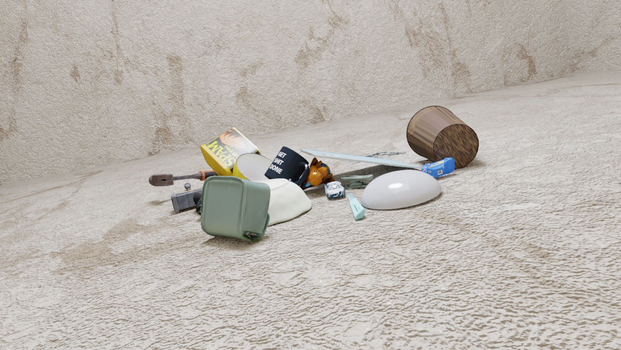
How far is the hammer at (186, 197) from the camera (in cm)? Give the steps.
Edge pixels: (173, 193), (200, 193)
Actual size across the line of sight ≈ 7.4 cm
Size in the image = 200 − 173 = 27 px
Focal length ≈ 450 px
Distance from the camera = focal length × actual size / size in the image = 450 × 7.4 / 27 = 123.3 cm
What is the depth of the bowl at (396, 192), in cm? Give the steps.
Edge pixels: (361, 197), (440, 186)
Actual size across the line of sight ≈ 14.9 cm
Size in the image = √((440 − 361)² + (197 − 186)²) = 80 px
Distance from the camera = focal length × actual size / size in the image = 450 × 14.9 / 80 = 83.8 cm
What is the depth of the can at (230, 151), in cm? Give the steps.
Edge pixels: (209, 166), (247, 138)
Actual size across the line of sight ≈ 12.2 cm
Size in the image = √((247 − 209)² + (166 − 138)²) = 47 px
Distance from the camera = focal length × actual size / size in the image = 450 × 12.2 / 47 = 116.8 cm
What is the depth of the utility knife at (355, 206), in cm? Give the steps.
Edge pixels: (350, 192), (360, 219)
Actual size across the line of sight ≈ 5.3 cm
Size in the image = √((360 − 350)² + (219 − 192)²) = 29 px
Distance from the camera = focal length × actual size / size in the image = 450 × 5.3 / 29 = 82.2 cm
